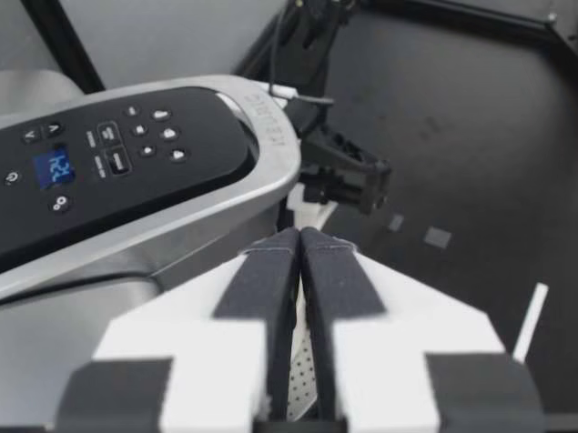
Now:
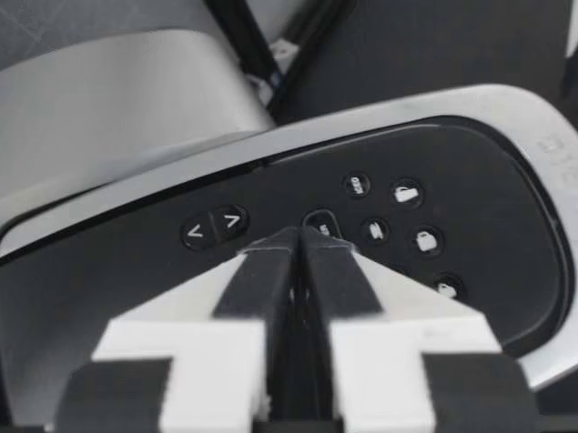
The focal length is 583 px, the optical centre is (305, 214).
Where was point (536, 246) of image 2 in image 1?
[236, 133]
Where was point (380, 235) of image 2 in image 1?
[141, 131]
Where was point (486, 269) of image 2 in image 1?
[203, 144]
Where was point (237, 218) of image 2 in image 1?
[56, 127]
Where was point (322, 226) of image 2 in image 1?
[107, 129]
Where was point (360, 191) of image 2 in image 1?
[132, 113]
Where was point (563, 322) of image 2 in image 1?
[251, 170]
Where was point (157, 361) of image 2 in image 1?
on the gripper
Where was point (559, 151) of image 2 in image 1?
[258, 97]
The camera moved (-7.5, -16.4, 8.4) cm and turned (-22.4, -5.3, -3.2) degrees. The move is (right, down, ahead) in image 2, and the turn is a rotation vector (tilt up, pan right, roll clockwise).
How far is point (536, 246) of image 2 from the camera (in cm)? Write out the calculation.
Match in image 1: (236, 133)
Lens distortion: small
Corrected for the turn = (236, 133) rotated by (22.4, 5.3, 3.2) degrees = (297, -128)
Parallax in y = -128 - 246 = -374 px
Pixels from centre = -128 - 214 = -342 px
Depth = (focal length · move down - pixels from centre · move ahead) / parallax = (583 · (-16.4) - (-342) · 8.4) / (-374) = (-9561.2 - (-2872.8)) / (-374) = -6688.4 / (-374) = 17.9 cm
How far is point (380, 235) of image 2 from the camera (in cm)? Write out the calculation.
Match in image 1: (141, 131)
Lens distortion: small
Corrected for the turn = (141, 131) rotated by (22.4, 5.3, 3.2) degrees = (191, -134)
Parallax in y = -134 - 235 = -369 px
Pixels from centre = -134 - 214 = -348 px
Depth = (focal length · move down - pixels from centre · move ahead) / parallax = (583 · (-16.4) - (-348) · 8.4) / (-369) = (-9561.2 - (-2923.2)) / (-369) = -6638 / (-369) = 18.0 cm
